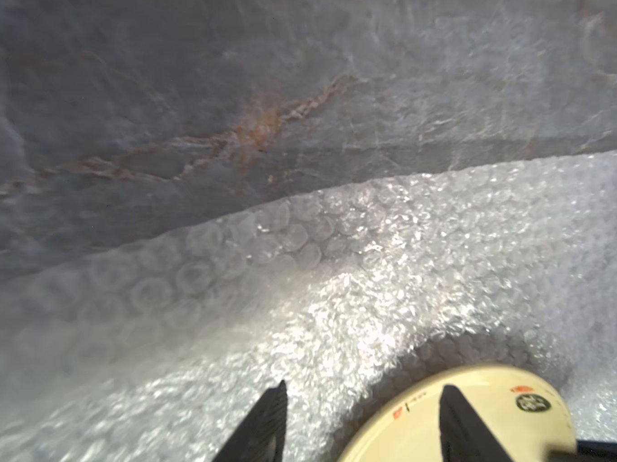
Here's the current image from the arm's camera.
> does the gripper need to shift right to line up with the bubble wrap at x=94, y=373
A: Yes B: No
B
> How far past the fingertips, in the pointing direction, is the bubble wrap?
0.5 in
